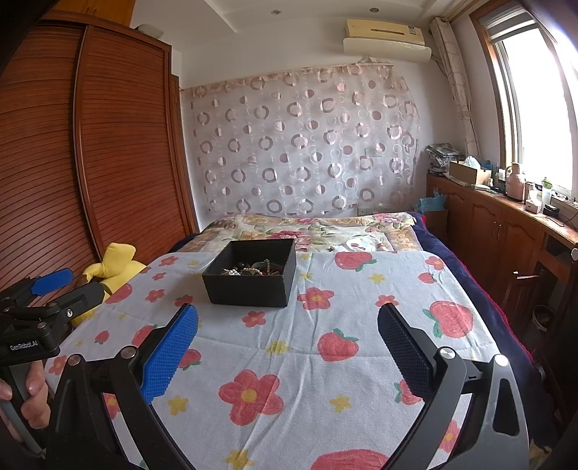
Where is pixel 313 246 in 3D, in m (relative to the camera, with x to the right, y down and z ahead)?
(0.128, 0.011, 1.124)

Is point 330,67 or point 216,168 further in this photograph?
point 216,168

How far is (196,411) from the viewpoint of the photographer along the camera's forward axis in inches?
6.54

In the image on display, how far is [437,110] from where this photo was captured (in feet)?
5.076

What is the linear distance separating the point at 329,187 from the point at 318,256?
69.37 inches

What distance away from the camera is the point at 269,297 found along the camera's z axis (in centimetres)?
31.3

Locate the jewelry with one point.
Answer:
[253,269]

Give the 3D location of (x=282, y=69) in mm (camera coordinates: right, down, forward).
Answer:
(-53, -1674, 1659)

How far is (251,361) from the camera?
23.1 cm

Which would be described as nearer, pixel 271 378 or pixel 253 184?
pixel 271 378

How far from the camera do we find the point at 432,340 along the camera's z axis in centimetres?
21.3

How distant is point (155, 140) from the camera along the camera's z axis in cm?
101.6

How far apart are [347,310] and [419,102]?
228.4 cm

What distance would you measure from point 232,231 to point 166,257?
817 millimetres

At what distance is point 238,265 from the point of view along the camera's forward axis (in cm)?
41.4

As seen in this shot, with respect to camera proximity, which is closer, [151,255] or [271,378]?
[271,378]

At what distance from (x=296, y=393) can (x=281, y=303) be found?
0.471 feet

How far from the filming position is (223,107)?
1.872 meters
